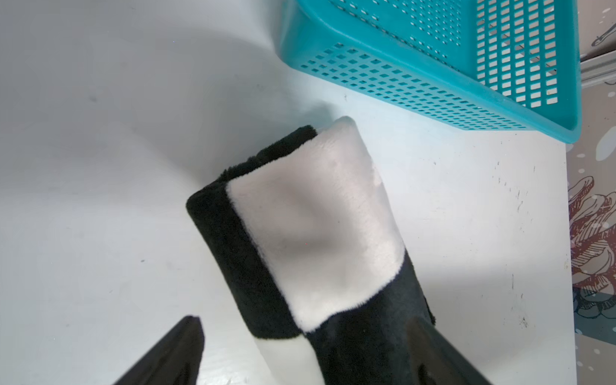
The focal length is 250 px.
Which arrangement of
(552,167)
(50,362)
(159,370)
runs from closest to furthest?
(159,370)
(50,362)
(552,167)

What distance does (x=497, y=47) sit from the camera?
1.063 feet

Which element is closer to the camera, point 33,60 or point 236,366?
point 33,60

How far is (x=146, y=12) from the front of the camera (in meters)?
0.18

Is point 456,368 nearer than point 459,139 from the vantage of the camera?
Yes

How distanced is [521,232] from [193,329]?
0.50 metres

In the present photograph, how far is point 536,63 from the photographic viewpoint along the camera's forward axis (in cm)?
29.0

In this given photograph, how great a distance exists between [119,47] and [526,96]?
40.7cm

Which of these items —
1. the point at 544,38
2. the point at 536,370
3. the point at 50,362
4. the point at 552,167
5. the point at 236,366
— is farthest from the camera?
the point at 552,167

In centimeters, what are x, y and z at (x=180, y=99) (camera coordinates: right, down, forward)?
(-9.6, -6.6, 18.6)

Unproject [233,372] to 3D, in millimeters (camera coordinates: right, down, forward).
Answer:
(-57, 129, 196)

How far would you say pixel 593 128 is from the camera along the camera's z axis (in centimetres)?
51.2

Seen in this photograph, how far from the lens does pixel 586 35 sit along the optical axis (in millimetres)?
458

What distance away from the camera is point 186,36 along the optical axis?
18.9cm

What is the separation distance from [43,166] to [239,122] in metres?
0.12

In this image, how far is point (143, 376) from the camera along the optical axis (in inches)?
2.60

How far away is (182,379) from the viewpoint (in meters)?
0.08

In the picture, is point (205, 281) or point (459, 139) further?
point (459, 139)

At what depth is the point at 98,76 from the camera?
0.536ft

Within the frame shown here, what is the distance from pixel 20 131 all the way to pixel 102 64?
0.196ft

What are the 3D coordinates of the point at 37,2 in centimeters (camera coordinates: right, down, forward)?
(-16.7, -11.0, 15.1)

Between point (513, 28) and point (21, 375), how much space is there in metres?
0.54

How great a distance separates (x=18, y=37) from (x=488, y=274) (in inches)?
20.38
